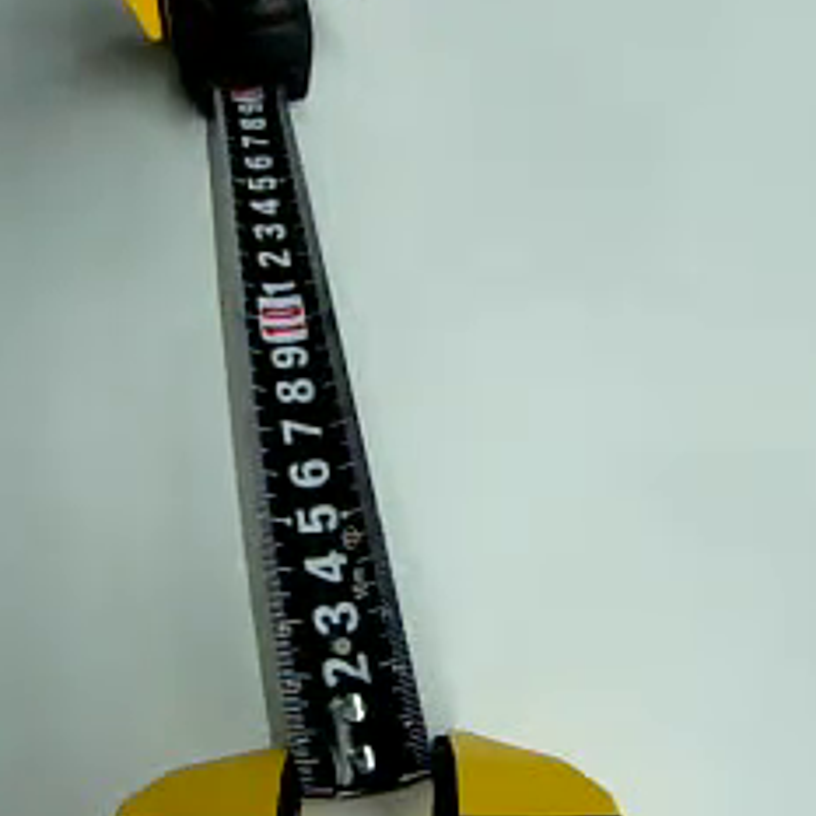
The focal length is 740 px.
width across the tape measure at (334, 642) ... 2.5 centimeters
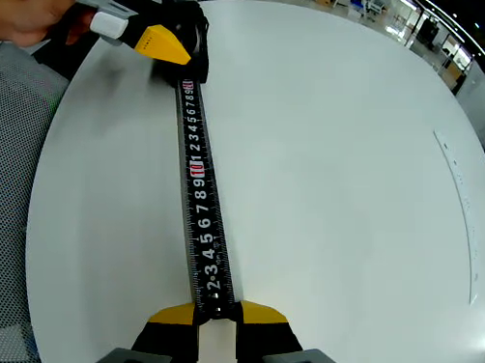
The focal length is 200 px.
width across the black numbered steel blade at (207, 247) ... 2.2 centimeters
